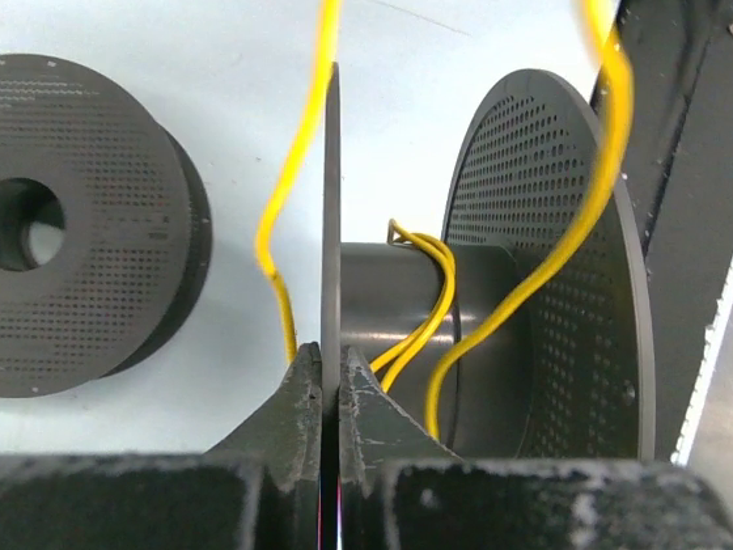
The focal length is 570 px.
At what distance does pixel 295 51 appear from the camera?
393 mm

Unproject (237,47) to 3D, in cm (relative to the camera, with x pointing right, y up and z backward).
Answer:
(-9.1, 15.9, -39.1)

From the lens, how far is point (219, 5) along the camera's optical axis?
1.287ft

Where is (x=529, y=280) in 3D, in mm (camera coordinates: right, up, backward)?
(48, -2, -169)

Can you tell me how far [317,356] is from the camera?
12.5 cm

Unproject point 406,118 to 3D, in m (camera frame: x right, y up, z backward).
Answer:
(0.027, 0.109, -0.395)

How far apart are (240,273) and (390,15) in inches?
8.23

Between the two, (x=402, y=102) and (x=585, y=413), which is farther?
(x=402, y=102)

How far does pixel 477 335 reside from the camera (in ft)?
0.553

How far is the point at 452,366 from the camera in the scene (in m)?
0.170

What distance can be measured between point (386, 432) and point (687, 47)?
430mm

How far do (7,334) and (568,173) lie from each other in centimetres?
30.8

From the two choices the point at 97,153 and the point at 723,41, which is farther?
the point at 723,41

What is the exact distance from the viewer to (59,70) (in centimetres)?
31.8

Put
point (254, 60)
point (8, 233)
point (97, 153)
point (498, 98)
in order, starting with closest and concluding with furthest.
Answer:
1. point (498, 98)
2. point (97, 153)
3. point (8, 233)
4. point (254, 60)

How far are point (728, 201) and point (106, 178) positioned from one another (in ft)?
1.338

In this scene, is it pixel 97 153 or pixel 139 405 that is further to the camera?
pixel 139 405

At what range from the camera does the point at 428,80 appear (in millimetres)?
397

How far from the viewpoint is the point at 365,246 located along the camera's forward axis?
0.191m

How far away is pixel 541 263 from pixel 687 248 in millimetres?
284

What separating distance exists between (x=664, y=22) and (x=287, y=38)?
26.5cm

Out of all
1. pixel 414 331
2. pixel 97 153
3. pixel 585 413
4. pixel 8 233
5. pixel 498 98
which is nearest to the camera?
pixel 585 413

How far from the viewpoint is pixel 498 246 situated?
7.81 inches
